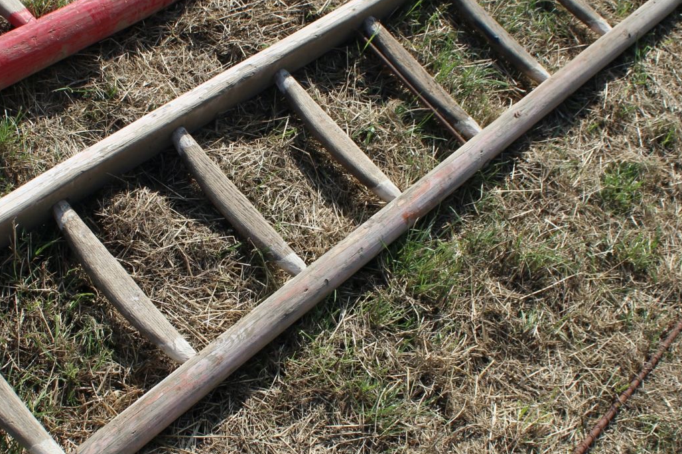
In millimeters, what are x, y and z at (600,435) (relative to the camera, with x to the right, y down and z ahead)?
(858, 700, 3040)

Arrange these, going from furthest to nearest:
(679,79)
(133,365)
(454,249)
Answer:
(679,79)
(454,249)
(133,365)

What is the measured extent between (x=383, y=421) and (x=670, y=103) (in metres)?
2.01

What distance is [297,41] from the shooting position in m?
3.26

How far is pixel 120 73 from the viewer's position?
3.15m

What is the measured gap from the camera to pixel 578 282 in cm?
333

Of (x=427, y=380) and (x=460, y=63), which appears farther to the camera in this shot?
(x=460, y=63)

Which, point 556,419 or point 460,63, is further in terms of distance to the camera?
point 460,63

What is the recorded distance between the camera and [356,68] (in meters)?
3.50

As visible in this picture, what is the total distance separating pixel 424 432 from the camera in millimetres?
2863

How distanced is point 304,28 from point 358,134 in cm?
45

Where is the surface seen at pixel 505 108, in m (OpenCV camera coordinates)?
(0.65, -0.47, 3.63)

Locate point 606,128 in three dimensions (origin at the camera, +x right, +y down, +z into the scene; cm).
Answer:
(107, -40, 376)

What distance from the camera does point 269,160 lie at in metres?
3.16

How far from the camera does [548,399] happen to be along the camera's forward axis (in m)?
3.05

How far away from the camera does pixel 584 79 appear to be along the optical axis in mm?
3699

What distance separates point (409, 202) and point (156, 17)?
121 cm

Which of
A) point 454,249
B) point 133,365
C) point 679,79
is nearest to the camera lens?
point 133,365

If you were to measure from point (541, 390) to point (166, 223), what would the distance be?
1.39 m

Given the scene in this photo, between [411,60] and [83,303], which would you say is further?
[411,60]

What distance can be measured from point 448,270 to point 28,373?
57.5 inches

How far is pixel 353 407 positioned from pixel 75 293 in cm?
96

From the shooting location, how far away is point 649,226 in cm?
355
